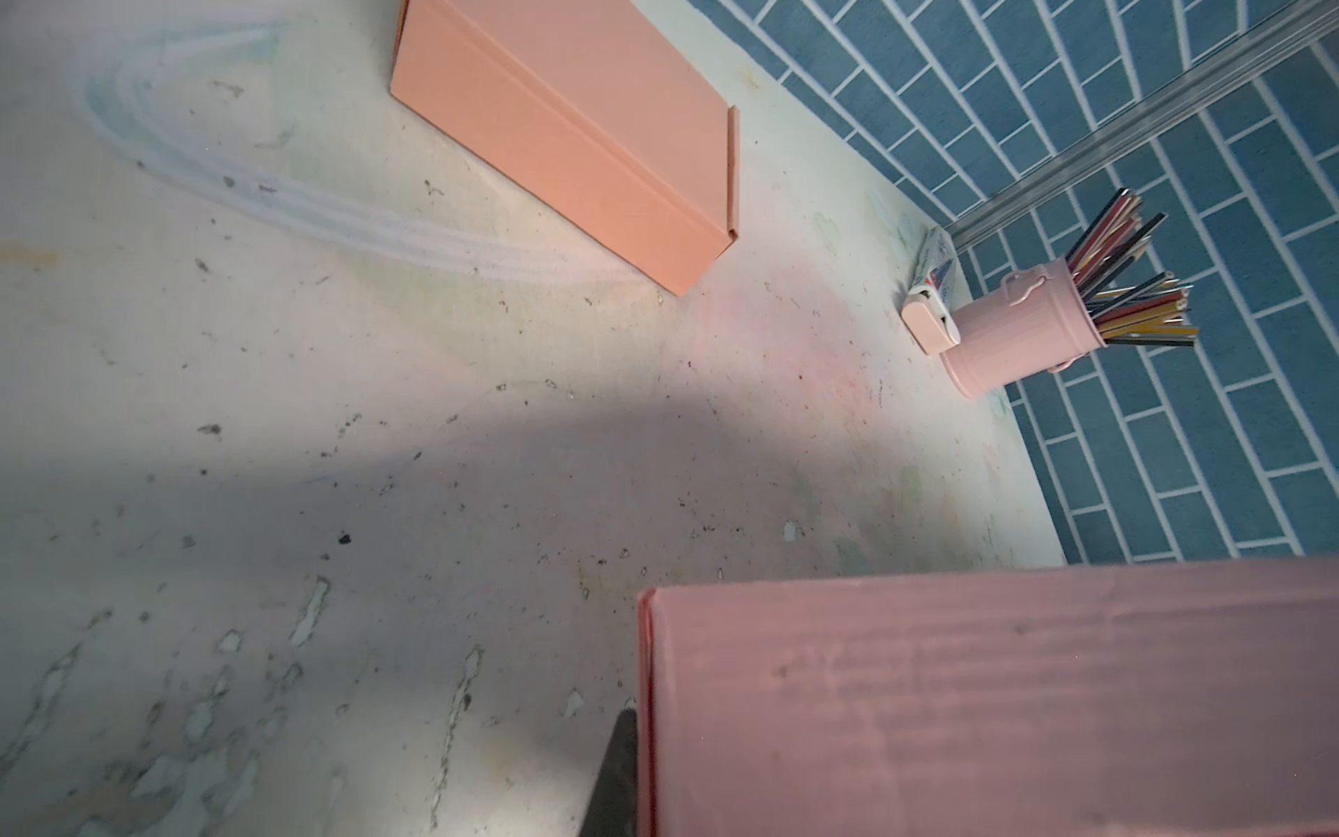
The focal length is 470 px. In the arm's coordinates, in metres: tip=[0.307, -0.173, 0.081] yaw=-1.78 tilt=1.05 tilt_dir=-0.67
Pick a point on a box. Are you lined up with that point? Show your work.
Box: pixel (555, 85)
Where the gripper would land, going straight down: (647, 730)
Offset right in the picture ≈ -0.025 m
Offset up in the picture ≈ 0.205 m
Picture right, in the arm's axes = (cos(yaw), sin(yaw)) = (cos(-1.78), sin(-1.78)) = (-0.208, -0.978)
Picture up, in the arm's axes = (-sin(yaw), cos(yaw)) = (0.978, -0.208)
Move = offset right · picture right + offset up · picture up = -0.025 · (-0.208, -0.978) + 0.205 · (0.978, -0.208) = (0.206, -0.018) m
Goal = tip + move = (0.307, -0.173) + (0.206, -0.018) = (0.513, -0.191) m
Distance to move = √(0.206² + (-0.018)²) = 0.207 m
Lined up (within 0.02 m)? 0.207 ≥ 0.02, so no
